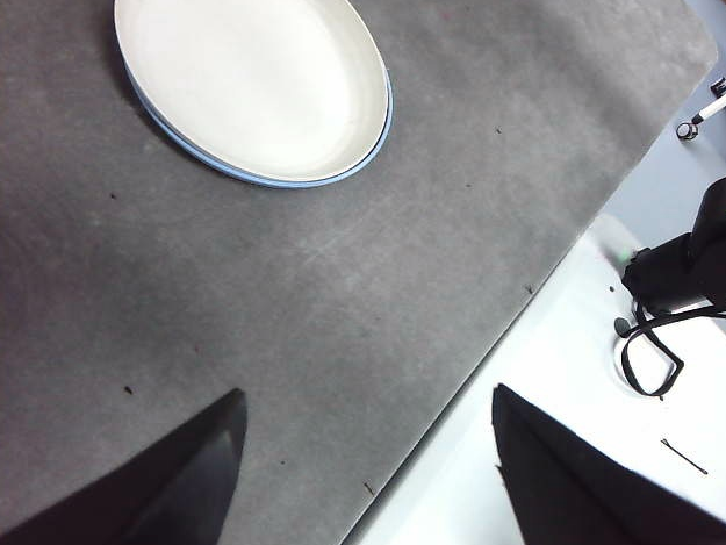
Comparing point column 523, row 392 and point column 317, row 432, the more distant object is point column 523, row 392.
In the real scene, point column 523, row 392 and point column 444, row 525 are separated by 12.3 cm, point to point.
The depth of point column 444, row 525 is 35.1 cm.
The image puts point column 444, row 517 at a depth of 35.3 cm.
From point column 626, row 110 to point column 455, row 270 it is 34.6 cm.
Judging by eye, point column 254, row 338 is 34.2 cm from the camera.
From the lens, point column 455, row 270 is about 43.0 cm away.
